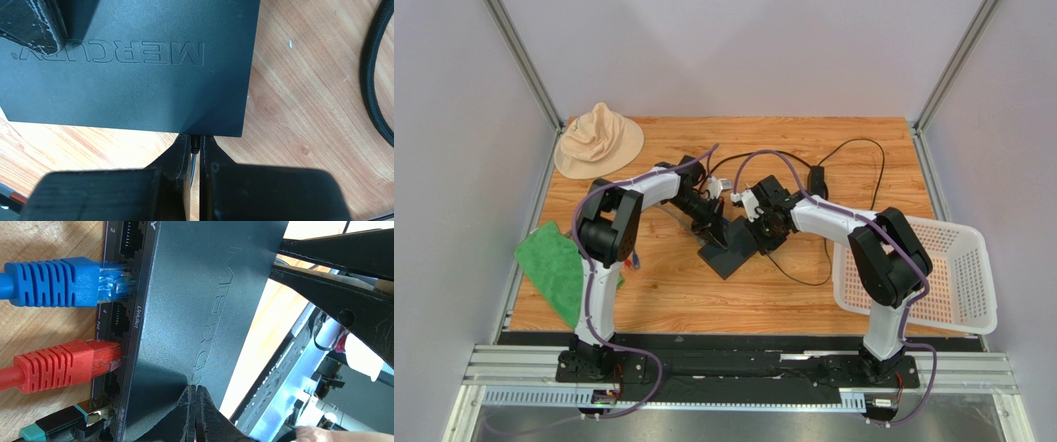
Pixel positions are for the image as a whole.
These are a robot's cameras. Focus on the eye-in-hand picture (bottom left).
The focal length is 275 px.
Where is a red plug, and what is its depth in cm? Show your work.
Location: (66, 367)
Edge pixels: (16, 356), (25, 393)
Span in the image = √((25 - 16)² + (393 - 356)²) = 38 px
True span ≈ 1.2 cm
Depth = focal length × true span / span in the image = 275 × 1.2 / 38 = 8.7 cm
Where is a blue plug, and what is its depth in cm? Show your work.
Location: (60, 281)
Edge pixels: (29, 261), (29, 306)
Span in the image = 306 - 261 = 45 px
True span ≈ 1.1 cm
Depth = focal length × true span / span in the image = 275 × 1.1 / 45 = 6.7 cm
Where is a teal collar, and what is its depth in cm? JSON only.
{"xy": [33, 432], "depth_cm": 9.1}
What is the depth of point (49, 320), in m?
0.09
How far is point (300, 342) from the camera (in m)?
0.46
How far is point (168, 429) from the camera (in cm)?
8.5
